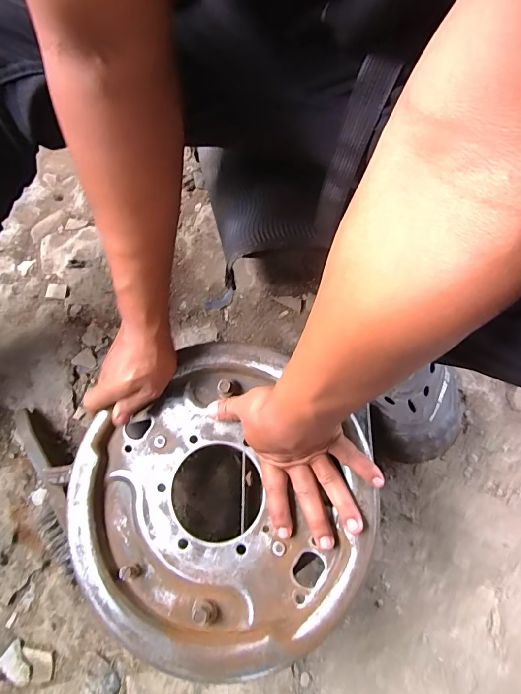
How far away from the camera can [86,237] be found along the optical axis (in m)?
0.601

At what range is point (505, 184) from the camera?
0.125m

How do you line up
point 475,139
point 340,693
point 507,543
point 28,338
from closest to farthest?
point 475,139
point 340,693
point 507,543
point 28,338

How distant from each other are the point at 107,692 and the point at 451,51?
586mm

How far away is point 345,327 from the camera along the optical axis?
19.0 cm

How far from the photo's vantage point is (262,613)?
0.349 metres

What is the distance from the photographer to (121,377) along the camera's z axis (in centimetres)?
38.6

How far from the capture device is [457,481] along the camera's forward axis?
470mm

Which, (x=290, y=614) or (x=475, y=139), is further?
(x=290, y=614)

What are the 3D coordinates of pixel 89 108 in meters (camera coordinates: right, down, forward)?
(-0.115, -0.161, 0.265)

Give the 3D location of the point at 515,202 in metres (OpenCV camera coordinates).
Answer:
(0.081, -0.046, 0.126)

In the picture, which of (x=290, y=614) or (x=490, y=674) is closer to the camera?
(x=290, y=614)

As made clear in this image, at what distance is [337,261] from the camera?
19.6 centimetres

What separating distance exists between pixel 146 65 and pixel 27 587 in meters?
0.541

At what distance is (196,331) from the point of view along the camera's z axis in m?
0.551

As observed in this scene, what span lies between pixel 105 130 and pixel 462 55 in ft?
0.775

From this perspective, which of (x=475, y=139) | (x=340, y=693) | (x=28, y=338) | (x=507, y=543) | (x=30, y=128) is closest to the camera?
(x=475, y=139)

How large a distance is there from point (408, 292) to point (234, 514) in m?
0.396

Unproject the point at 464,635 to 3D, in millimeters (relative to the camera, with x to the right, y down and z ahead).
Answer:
(217, 308, 421)

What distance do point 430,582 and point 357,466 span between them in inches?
8.06

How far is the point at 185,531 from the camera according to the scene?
383 mm

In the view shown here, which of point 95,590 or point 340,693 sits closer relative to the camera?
point 95,590

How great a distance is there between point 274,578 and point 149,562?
0.120 m
